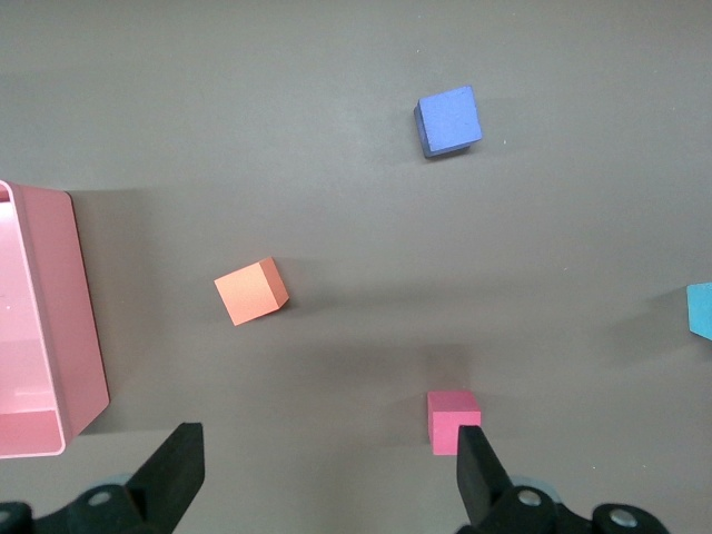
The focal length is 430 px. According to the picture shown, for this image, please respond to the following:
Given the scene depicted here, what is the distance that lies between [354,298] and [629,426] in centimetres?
41.6

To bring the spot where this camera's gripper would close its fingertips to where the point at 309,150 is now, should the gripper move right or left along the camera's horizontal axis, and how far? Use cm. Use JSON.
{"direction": "left", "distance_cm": 5.2}

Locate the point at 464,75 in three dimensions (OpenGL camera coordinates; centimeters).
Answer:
(12.6, 23.7, -51.6)

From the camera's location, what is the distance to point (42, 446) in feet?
1.724

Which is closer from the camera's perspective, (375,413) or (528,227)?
(528,227)

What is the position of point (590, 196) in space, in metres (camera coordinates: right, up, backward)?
(0.288, 0.094, -0.535)

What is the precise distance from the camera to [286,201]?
55.0 centimetres

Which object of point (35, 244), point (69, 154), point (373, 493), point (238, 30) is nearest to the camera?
point (35, 244)

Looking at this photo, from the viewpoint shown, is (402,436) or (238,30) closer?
(238,30)

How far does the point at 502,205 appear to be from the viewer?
1.776 ft

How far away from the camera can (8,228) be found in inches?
22.18

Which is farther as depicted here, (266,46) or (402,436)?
(402,436)

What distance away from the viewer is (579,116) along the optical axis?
519mm

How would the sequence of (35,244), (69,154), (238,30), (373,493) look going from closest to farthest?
(35,244), (238,30), (69,154), (373,493)

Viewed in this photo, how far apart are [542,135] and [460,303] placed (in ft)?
0.759

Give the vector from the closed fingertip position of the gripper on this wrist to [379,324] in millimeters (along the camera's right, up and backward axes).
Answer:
(37, -7, -409)

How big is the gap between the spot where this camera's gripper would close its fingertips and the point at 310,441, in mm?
480

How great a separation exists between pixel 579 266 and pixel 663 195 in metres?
0.132

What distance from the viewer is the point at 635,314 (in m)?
0.559

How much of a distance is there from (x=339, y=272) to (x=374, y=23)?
30.4 centimetres

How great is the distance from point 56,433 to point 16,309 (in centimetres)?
17.7

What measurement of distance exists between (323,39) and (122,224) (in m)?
0.348

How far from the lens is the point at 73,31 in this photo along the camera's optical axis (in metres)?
0.524

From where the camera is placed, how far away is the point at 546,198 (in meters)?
0.538

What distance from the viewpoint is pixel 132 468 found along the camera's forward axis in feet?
2.049

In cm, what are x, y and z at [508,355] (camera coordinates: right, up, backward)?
(20.0, -11.2, -57.4)

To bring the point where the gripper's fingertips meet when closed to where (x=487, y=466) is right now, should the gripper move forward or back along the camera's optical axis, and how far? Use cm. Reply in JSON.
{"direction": "back", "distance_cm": 4.4}
